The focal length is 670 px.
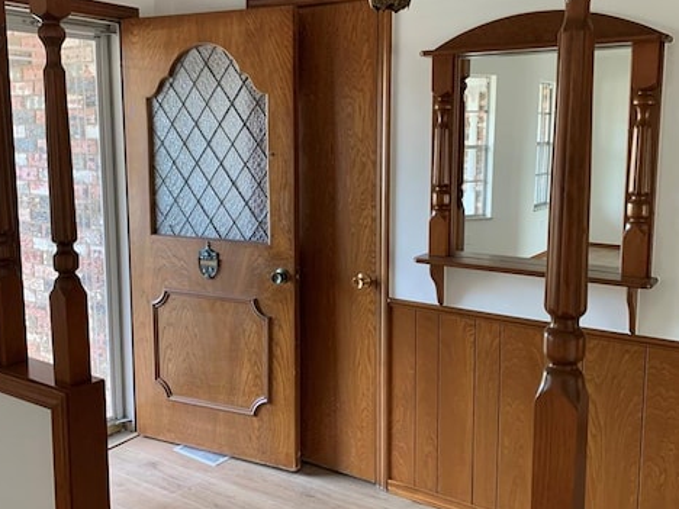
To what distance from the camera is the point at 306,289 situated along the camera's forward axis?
302cm

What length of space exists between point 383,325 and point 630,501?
1096mm

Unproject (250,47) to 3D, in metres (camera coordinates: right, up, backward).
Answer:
(-0.38, 0.87, -2.78)

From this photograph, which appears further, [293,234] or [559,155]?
[293,234]

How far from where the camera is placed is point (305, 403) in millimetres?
3105

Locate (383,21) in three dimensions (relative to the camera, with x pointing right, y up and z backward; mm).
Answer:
(176, 926, -2608)

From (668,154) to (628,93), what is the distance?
23cm

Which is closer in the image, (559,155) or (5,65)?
(559,155)

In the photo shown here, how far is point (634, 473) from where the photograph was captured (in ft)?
7.70

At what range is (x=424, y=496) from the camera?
2819 mm

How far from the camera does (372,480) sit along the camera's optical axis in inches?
117

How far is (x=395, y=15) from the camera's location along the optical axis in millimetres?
2569

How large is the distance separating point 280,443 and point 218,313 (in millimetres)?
642

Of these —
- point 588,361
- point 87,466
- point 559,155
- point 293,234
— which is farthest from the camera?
point 293,234

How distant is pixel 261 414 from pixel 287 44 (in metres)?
1.62

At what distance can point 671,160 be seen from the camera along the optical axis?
212 cm

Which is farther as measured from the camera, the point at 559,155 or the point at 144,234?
the point at 144,234

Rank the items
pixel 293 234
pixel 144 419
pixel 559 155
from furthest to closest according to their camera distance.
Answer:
pixel 144 419, pixel 293 234, pixel 559 155

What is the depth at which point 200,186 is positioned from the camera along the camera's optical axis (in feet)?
9.95

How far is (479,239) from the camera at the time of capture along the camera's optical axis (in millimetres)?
2549

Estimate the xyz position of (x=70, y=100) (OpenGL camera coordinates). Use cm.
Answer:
(-130, 74, -322)

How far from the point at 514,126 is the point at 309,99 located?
900 mm

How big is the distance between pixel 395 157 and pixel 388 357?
831mm
